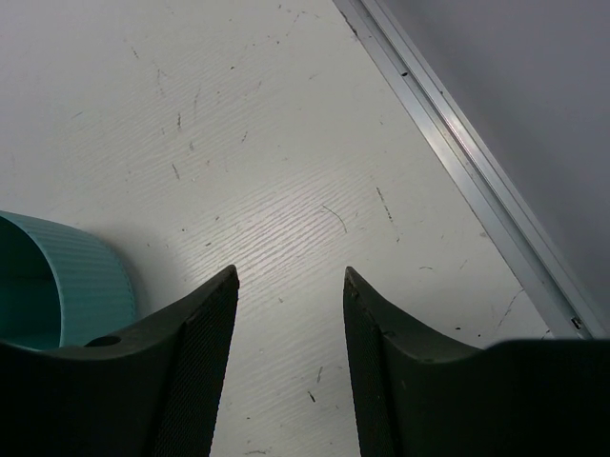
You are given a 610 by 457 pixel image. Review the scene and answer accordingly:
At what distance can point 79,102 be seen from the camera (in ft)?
1.090

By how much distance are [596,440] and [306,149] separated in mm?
287

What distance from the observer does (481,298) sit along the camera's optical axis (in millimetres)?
271

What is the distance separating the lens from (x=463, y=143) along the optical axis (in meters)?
0.306

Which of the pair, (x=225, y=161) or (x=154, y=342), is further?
(x=225, y=161)

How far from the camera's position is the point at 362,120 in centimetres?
29.9

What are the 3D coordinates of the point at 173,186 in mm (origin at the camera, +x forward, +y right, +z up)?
(311, -110, 40)

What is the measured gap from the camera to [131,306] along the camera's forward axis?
27.7 centimetres

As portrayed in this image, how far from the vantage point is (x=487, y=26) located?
0.250 metres

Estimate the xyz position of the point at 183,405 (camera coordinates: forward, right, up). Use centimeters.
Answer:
(8.4, -2.8, -3.9)

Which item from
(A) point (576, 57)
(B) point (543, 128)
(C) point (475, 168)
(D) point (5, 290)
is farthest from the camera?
(C) point (475, 168)

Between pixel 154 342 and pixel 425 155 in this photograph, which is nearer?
pixel 154 342

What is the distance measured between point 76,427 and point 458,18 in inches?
12.72

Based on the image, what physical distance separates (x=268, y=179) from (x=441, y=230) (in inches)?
5.54

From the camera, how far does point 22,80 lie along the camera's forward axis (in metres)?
0.342

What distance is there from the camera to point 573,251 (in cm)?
28.0

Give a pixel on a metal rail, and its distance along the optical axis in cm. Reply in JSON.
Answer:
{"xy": [457, 162], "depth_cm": 30.2}

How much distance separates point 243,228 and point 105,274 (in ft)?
0.341
